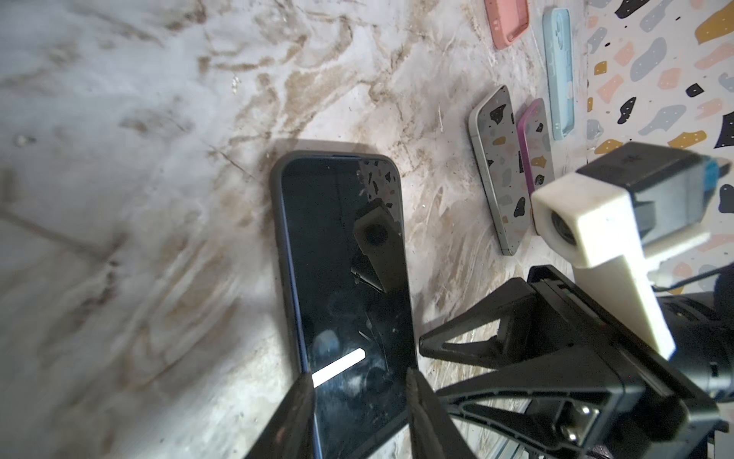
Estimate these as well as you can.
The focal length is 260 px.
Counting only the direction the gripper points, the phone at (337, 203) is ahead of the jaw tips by 6 cm.
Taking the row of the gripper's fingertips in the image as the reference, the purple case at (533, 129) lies above it.
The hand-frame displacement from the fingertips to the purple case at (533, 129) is 19 cm to the right, 6 cm up and 24 cm forward.
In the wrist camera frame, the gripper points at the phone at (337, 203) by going up.
